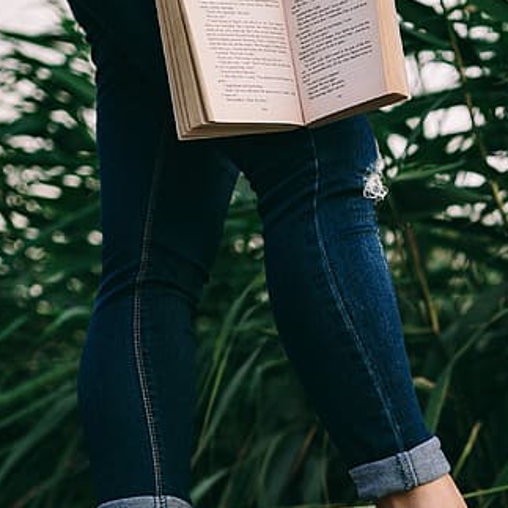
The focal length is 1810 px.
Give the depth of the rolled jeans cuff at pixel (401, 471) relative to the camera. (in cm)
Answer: 176.7 centimeters, roughly.
